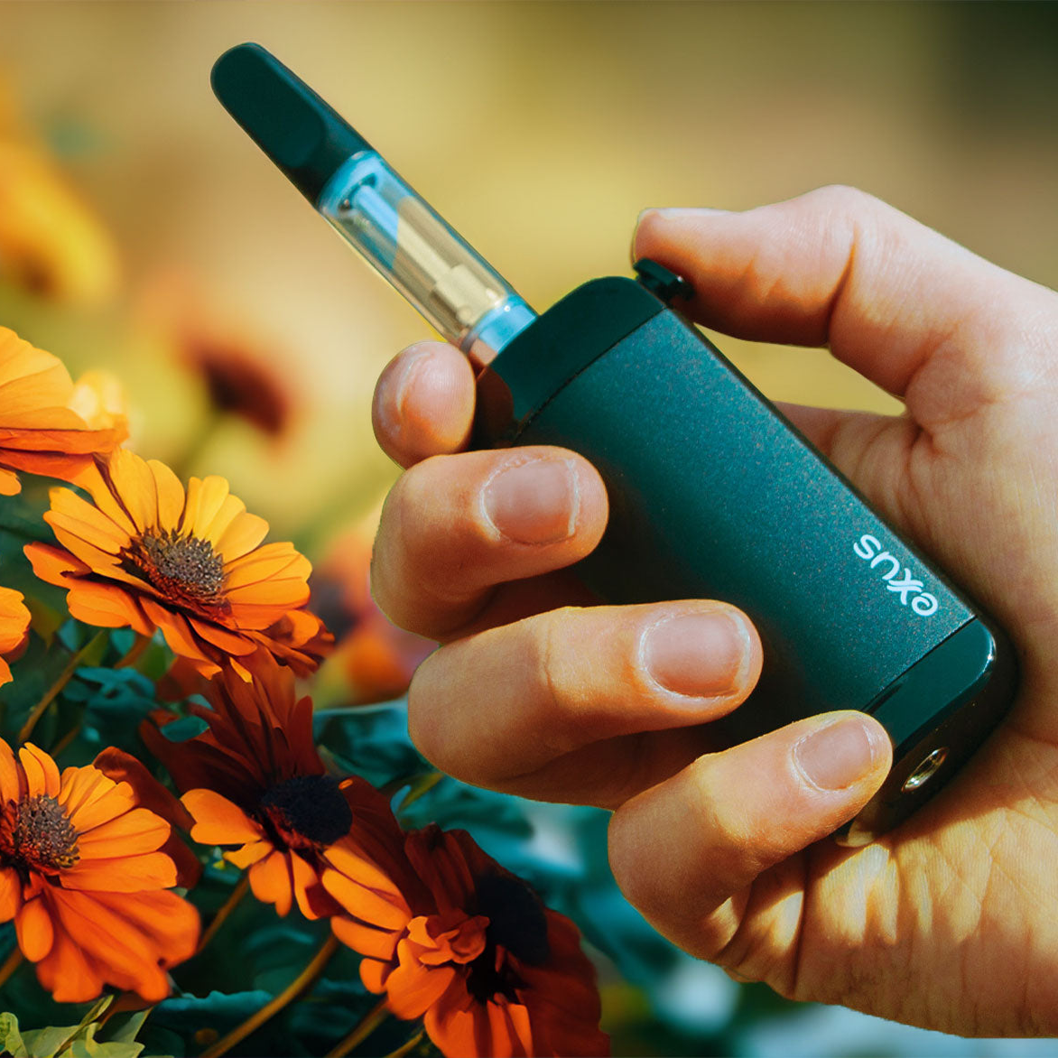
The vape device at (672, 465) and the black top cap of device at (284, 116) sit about 65 mm from each other.
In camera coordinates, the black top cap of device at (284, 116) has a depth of 197 mm.
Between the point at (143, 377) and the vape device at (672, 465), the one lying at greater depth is the point at (143, 377).
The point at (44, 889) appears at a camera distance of 184 mm.
